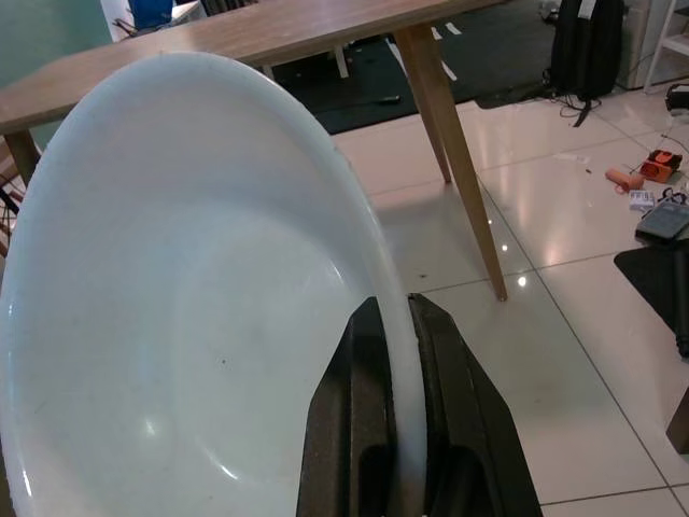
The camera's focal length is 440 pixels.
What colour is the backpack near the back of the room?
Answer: Black
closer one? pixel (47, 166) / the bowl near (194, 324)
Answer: pixel (47, 166)
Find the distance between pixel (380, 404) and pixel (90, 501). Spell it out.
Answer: eleven centimetres
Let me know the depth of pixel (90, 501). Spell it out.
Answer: thirteen centimetres
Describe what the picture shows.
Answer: A black gripper holds a large white bowl by its rim, with a wooden table and a glossy tiled floor scattered with a few items behind it.
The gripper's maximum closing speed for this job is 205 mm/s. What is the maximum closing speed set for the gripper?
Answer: 205 mm/s
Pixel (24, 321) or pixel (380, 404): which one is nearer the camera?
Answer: pixel (380, 404)
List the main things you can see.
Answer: Bowl, gripper, wooden table, tiled floor, backpack, small items on the floor
